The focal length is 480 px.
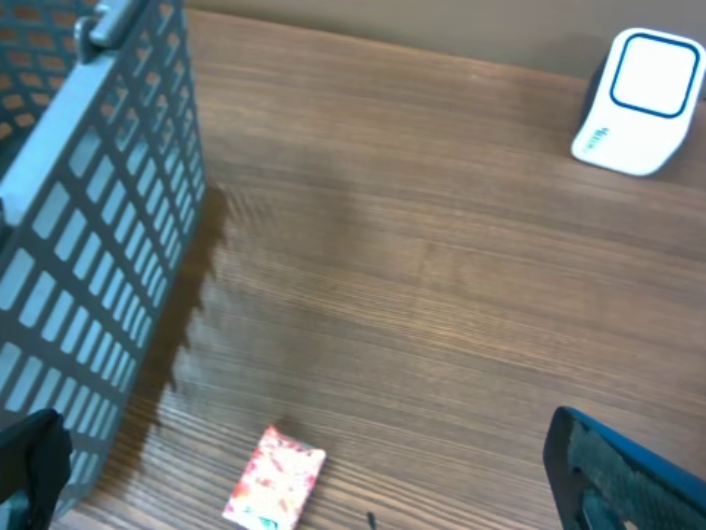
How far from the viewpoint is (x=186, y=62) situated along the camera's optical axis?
12.76 inches

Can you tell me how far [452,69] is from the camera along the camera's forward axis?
1.993ft

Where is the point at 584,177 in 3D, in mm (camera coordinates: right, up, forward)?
(250, 95, 541)

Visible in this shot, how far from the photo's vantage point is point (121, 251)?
0.935 feet

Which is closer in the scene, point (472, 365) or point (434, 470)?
point (434, 470)

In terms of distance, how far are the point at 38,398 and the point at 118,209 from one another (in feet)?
0.365

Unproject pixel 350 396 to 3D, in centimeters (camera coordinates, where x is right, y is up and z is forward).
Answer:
(-0.3, -11.3, 41.2)

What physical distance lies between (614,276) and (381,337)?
239mm

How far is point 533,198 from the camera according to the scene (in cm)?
52.4

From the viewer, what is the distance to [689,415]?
427mm

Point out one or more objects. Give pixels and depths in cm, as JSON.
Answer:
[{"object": "scanner", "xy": [639, 100], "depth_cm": 50.5}, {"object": "small red packet", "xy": [275, 479], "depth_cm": 34.7}]

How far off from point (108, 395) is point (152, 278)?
0.297 feet

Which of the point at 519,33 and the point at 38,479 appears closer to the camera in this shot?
the point at 38,479

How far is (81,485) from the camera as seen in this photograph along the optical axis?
1.025 ft

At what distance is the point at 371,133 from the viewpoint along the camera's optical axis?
0.552 meters

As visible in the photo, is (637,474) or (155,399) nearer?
(637,474)

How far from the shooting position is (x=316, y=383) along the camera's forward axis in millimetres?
415

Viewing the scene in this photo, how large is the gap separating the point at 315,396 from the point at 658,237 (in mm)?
382
